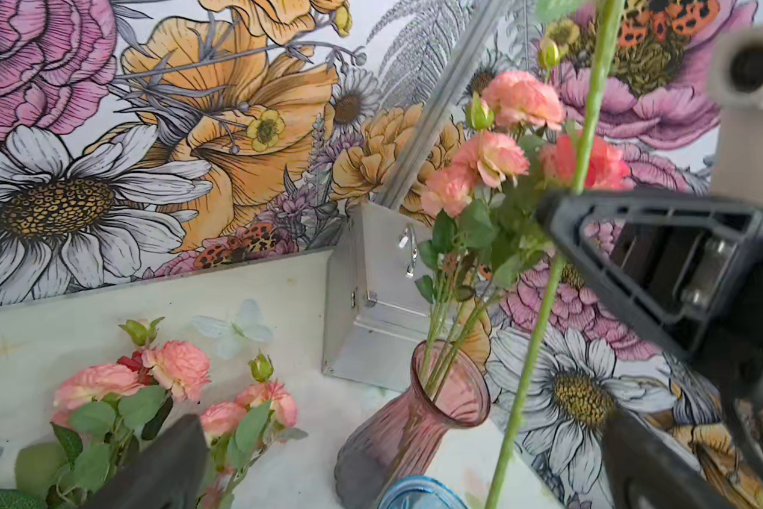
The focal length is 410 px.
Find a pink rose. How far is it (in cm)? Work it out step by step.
Location: (179, 362)
Edges: (161, 347), (202, 389)
Size in pixels = sqrt((202 - 161)^2 + (389 - 347)^2) = 59 px
Physical size ≈ 6.3 cm
Distance = focal length * physical size / size in pixels = 410 * 6.3 / 59 = 43.8 cm
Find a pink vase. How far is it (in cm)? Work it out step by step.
Location: (387, 452)
Edges: (335, 484), (474, 363)
Size in pixels = sqrt((474 - 335)^2 + (484 - 363)^2) = 184 px
Physical size ≈ 22.9 cm
Distance = focal length * physical size / size in pixels = 410 * 22.9 / 184 = 51.0 cm
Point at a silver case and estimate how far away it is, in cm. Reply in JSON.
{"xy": [375, 306], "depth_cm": 57.0}
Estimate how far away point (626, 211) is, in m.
0.154
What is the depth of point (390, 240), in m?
0.699
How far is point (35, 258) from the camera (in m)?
0.489
